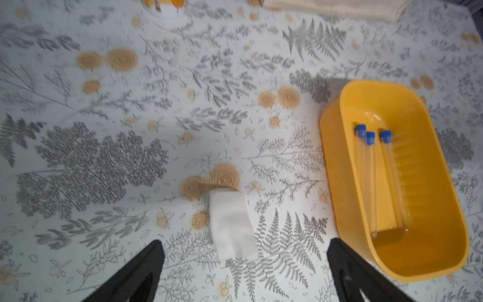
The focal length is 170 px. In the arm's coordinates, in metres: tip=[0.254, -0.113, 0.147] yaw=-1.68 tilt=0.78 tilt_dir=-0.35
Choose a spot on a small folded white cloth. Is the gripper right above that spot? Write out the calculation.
Small folded white cloth: at (231, 224)
Going straight down, the gripper lands at: (220, 222)
Error right in the image ≈ 0.015 m
Error up in the image ≈ -0.003 m
Image right, in the arm's axes = (cos(yaw), sin(yaw)) = (cos(-1.68), sin(-1.68)) = (-0.109, -0.994)
Image up, in the arm's axes = (-sin(yaw), cos(yaw)) = (0.994, -0.109)
Move = error right * image right + error up * image up = 0.015 * (-0.109, -0.994) + (-0.003) * (0.994, -0.109) = (-0.005, -0.015) m
Goal = tip + move = (0.254, -0.113) + (-0.005, -0.015) = (0.249, -0.128) m
Distance to move = sqrt((-0.005)^2 + (-0.015)^2) = 0.016 m
Lined up (within 0.02 m)? 0.016 < 0.02, so yes
